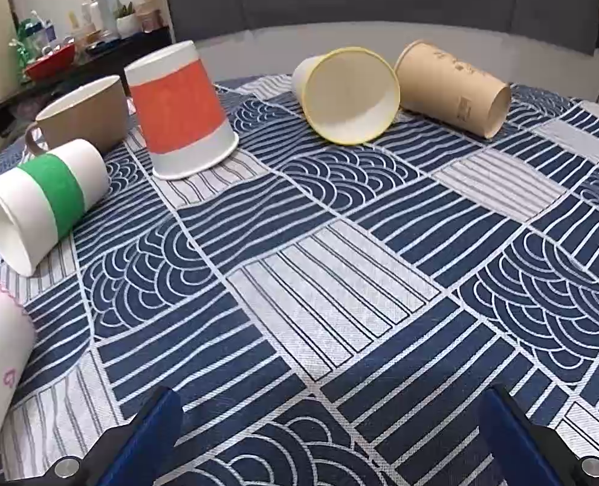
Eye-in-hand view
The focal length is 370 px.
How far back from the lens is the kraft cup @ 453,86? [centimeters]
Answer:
25.5 centimeters
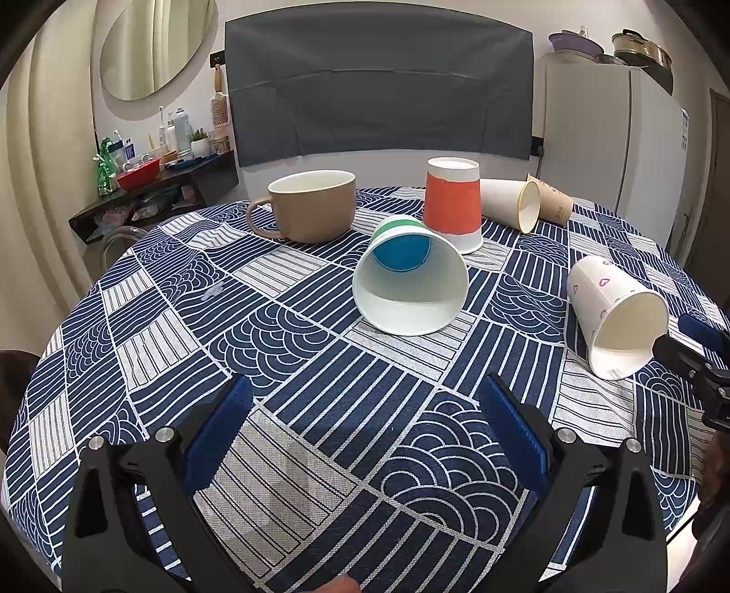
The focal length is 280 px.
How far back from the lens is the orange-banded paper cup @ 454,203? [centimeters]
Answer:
25.6 centimeters
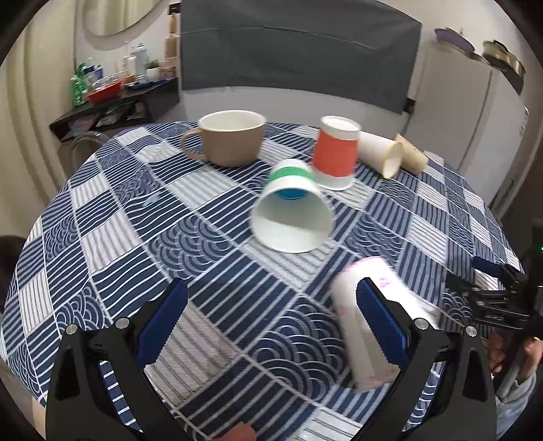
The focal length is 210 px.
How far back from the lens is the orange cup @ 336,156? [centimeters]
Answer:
25.7 centimeters
